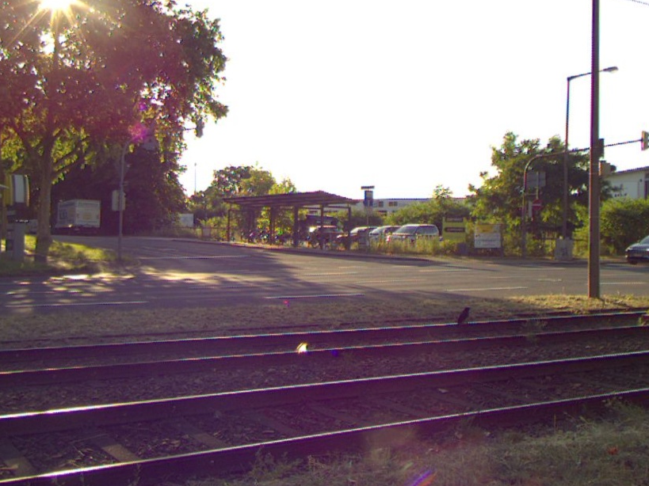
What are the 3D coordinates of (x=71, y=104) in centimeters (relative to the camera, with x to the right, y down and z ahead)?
(-1362, -718, 4061)

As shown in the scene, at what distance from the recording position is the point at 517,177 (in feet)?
157

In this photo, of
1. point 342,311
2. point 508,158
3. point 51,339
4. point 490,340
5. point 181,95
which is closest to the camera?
point 51,339

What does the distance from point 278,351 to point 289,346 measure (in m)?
1.11

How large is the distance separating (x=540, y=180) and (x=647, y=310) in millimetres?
31833

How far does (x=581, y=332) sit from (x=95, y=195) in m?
67.8

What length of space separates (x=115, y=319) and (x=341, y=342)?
10.6ft

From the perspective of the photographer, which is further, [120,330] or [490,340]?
[490,340]

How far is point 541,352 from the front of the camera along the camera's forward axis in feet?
33.5

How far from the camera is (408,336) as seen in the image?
39.0ft

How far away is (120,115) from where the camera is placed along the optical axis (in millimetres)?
43151

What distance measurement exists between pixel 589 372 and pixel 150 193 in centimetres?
6836

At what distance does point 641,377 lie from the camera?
8971 millimetres

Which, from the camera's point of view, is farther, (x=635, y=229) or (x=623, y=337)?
(x=635, y=229)

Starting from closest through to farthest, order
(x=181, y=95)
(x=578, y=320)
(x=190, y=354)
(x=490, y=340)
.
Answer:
1. (x=190, y=354)
2. (x=490, y=340)
3. (x=578, y=320)
4. (x=181, y=95)

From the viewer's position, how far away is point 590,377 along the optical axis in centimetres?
878

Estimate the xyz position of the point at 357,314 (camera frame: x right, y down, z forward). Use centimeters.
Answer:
(51, 113, 1303)

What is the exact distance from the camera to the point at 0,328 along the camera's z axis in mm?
9838

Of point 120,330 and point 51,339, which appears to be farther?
point 120,330

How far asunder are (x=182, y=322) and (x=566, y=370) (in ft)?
17.0

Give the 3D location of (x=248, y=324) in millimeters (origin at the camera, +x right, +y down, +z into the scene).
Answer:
(-1149, 1176, 11604)

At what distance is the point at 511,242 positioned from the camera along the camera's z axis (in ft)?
154

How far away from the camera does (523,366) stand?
9.03 m
